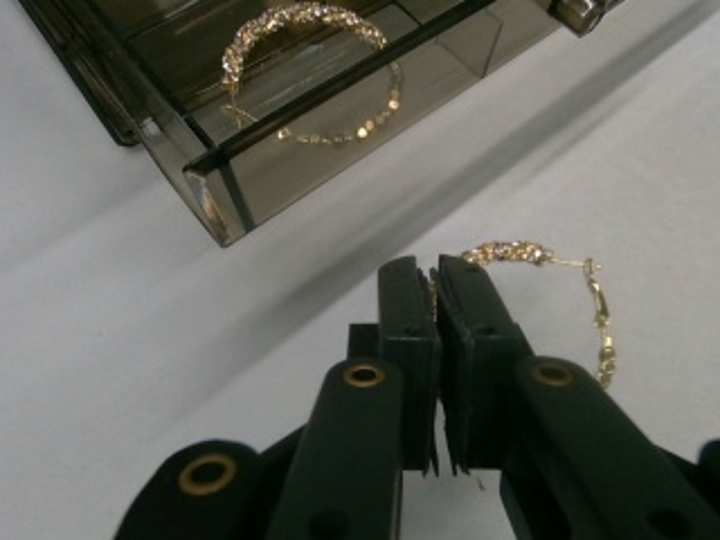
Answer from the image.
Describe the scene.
A dark gripper with its jaws nearly closed is over a pale surface, with a sparkly gold hoop of jewelry at its tips. A similar gold hoop lies inside a see-through, smoky brown drawer or box at the top of the view.
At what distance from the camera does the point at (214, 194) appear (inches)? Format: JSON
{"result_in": 3.4}
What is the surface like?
It is a plain, smooth, whitish surface.
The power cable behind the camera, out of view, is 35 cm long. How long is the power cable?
The power cable is 35 cm long.
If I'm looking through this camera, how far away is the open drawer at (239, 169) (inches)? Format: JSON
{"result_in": 3.4}
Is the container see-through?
Yes, it's tinted but see-through.
